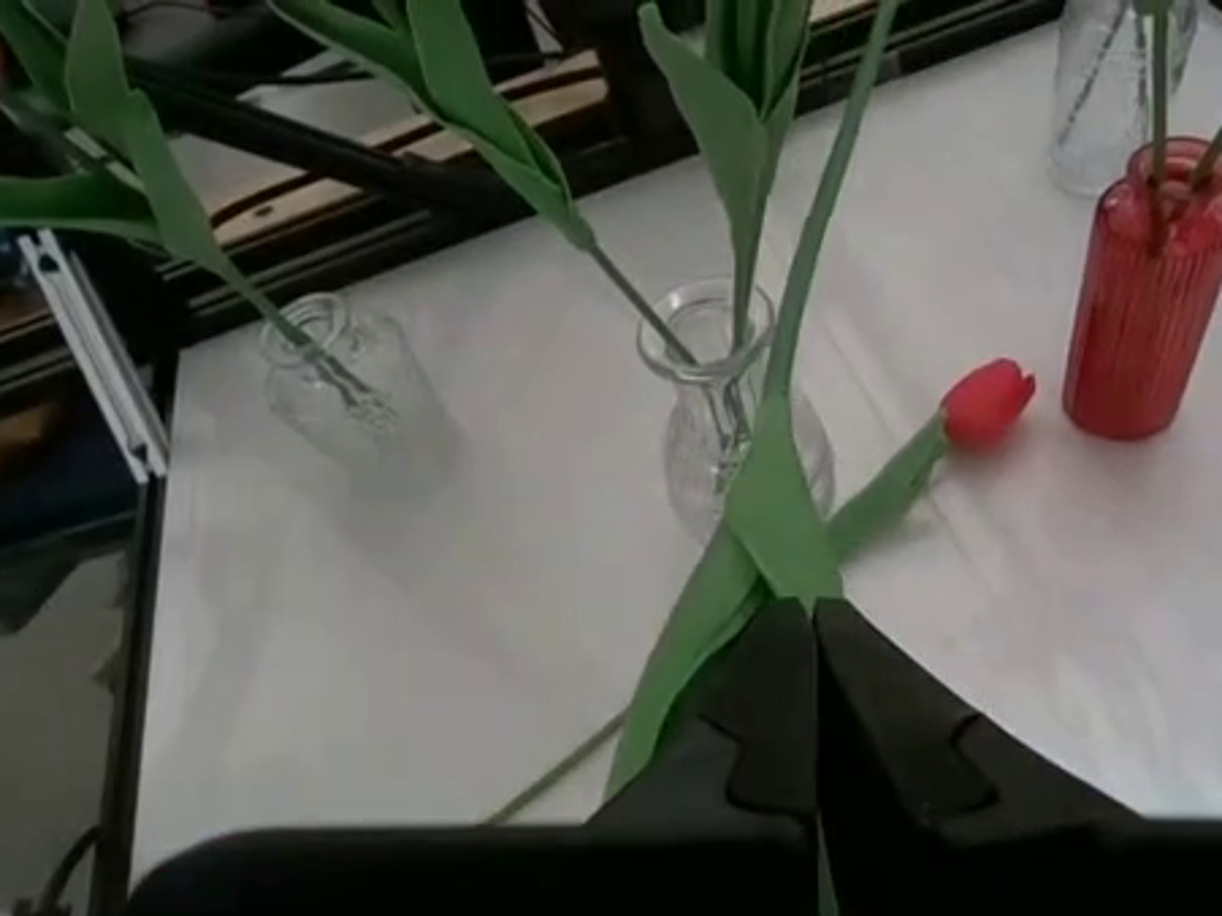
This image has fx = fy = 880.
Give me the depth of the red vase at (x=1150, y=294). [inches] Answer: 13.2 inches, roughly.
How wide is the red vase at (x=1150, y=294), so I know how far to open the claw? [inches] Answer: Best guess: 2.0 inches.
